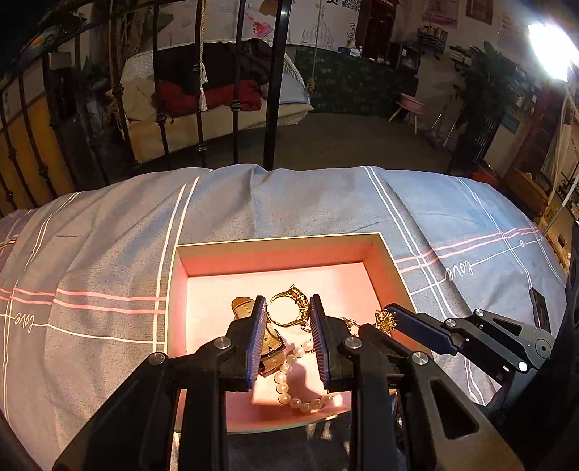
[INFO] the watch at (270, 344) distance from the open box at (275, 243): 0.090 m.
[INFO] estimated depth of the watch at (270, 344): 0.130 m.
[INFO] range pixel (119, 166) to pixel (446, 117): 3.337 m.
